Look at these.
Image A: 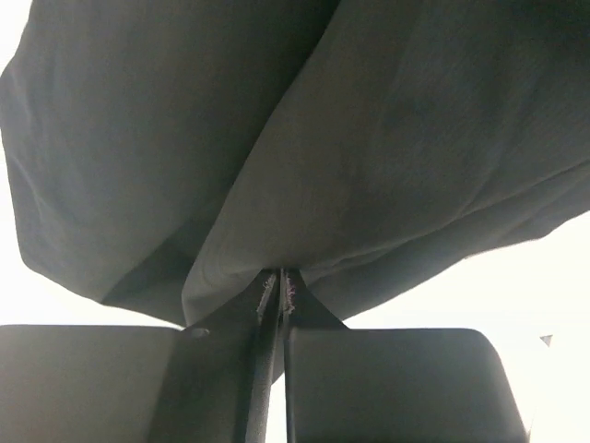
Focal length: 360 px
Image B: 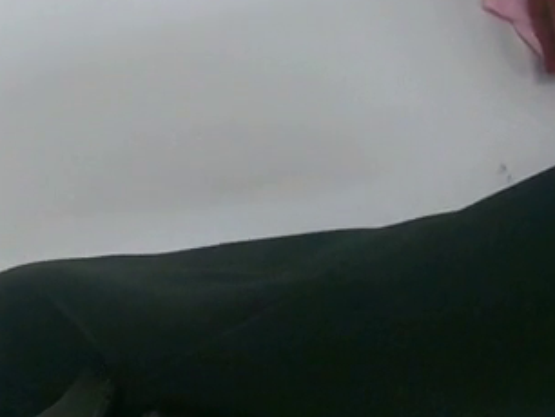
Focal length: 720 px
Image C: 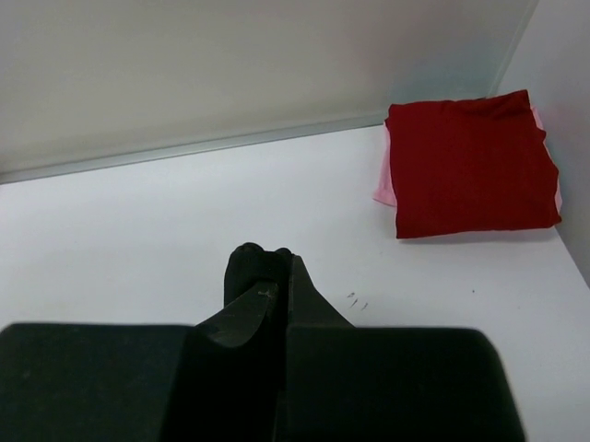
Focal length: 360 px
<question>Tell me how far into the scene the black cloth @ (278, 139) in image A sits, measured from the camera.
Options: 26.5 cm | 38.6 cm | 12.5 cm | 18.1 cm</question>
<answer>12.5 cm</answer>
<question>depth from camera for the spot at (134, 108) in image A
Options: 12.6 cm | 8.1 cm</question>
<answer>12.6 cm</answer>
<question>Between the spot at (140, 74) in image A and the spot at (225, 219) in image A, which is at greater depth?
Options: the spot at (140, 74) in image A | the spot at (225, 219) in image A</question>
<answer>the spot at (225, 219) in image A</answer>
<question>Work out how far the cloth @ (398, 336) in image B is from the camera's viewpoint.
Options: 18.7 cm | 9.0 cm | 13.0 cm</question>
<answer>13.0 cm</answer>
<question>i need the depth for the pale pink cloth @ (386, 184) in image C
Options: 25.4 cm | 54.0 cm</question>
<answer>54.0 cm</answer>
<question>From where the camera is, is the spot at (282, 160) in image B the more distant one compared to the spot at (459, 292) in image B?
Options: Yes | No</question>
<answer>Yes</answer>
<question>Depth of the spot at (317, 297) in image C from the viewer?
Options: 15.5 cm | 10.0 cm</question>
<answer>10.0 cm</answer>
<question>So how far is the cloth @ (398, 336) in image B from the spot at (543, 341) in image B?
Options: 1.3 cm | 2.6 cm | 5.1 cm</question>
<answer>2.6 cm</answer>
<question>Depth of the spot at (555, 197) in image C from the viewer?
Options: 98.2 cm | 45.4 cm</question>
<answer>45.4 cm</answer>
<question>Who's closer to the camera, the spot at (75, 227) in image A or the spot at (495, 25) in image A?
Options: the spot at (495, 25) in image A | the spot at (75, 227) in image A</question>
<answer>the spot at (495, 25) in image A</answer>
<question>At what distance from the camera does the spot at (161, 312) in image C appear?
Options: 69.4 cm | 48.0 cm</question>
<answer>48.0 cm</answer>
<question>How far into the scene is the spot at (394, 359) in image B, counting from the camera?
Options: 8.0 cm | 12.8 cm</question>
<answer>12.8 cm</answer>
